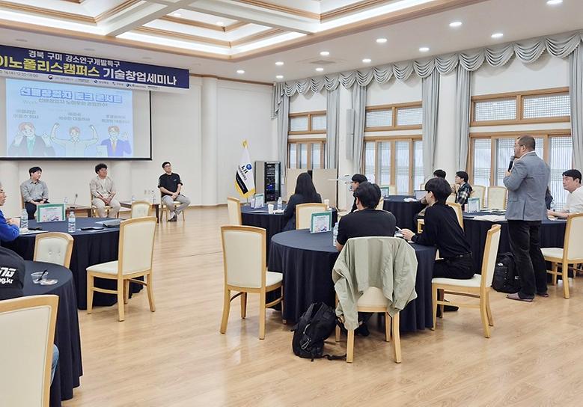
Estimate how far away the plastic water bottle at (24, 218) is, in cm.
533.6
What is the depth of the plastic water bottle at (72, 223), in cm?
544.5
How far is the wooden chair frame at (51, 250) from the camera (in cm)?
392.7
